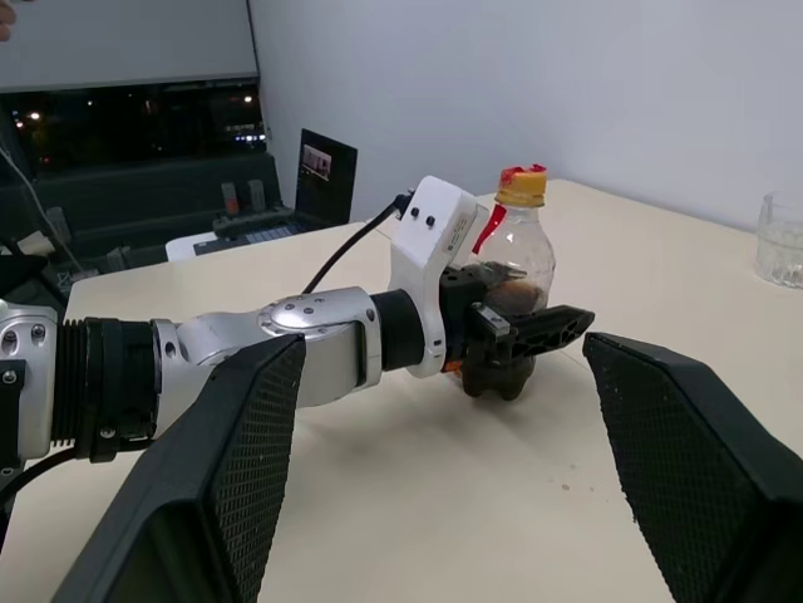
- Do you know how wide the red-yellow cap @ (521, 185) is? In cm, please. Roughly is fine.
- 3 cm
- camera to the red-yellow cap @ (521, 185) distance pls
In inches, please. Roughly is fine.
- 12 in
